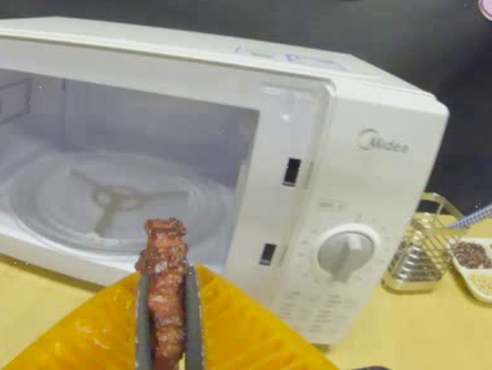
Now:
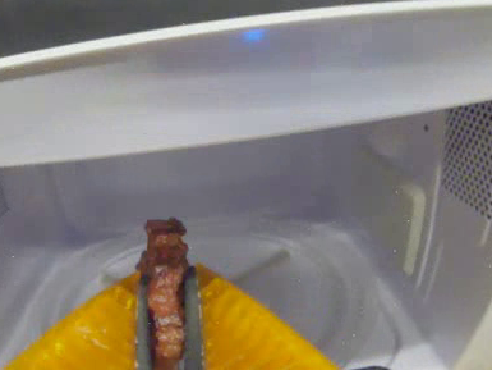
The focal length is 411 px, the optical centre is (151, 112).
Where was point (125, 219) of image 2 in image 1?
[102, 145]
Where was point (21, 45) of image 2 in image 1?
[72, 5]
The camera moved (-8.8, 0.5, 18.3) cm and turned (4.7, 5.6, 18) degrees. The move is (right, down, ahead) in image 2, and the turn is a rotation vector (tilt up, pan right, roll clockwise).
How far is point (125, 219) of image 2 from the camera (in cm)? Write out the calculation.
Same point in image 1: (102, 145)
Lens distortion: too large to triangulate
Depth: about 39.7 cm
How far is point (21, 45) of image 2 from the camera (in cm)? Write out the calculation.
Same point in image 1: (72, 5)
Lens distortion: too large to triangulate
Depth: about 53.0 cm
